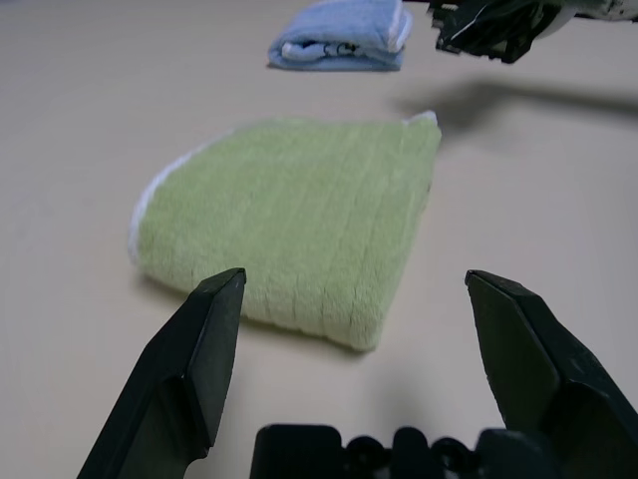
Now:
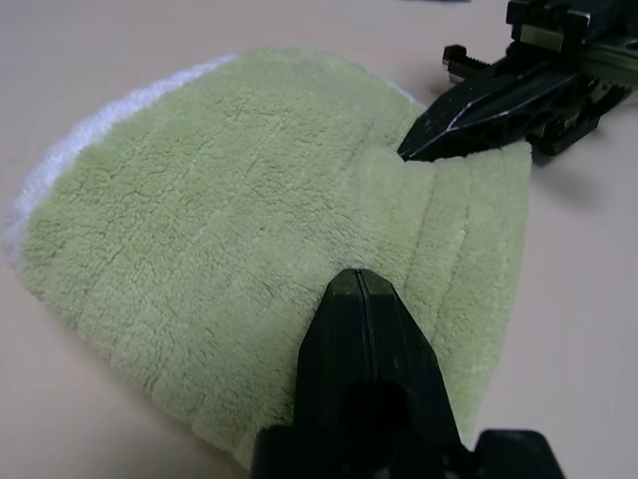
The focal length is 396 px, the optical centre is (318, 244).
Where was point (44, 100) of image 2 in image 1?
[90, 172]
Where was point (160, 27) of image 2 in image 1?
[165, 111]
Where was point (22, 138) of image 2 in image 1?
[82, 200]
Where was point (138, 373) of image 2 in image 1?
hidden
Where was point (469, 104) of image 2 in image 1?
moved
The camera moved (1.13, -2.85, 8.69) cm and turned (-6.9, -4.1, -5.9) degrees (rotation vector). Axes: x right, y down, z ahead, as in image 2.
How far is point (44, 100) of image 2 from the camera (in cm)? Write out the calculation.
Same point in image 1: (90, 172)
Lens distortion: small
Without the rotation = (90, 172) rotated by (6.9, 4.1, 5.9) degrees = (130, 103)
Disparity in x = 130 - 44 = 86 px
Pixels from centre = 130 - 318 = -188 px
Depth = (focal length * move right - pixels from centre * move ahead) / disparity = (396 * 1.13 - (-188) * 8.69) / 86 = (447.48 - (-1633.72)) / 86 = 2081.2 / 86 = 24.2 cm
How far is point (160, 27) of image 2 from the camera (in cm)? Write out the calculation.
Same point in image 1: (165, 111)
Lens distortion: small
Without the rotation = (165, 111) rotated by (6.9, 4.1, 5.9) degrees = (207, 45)
Disparity in x = 207 - 160 = 47 px
Pixels from centre = 207 - 318 = -111 px
Depth = (focal length * move right - pixels from centre * move ahead) / disparity = (396 * 1.13 - (-111) * 8.69) / 47 = (447.48 - (-964.59)) / 47 = 1412.07 / 47 = 30.0 cm
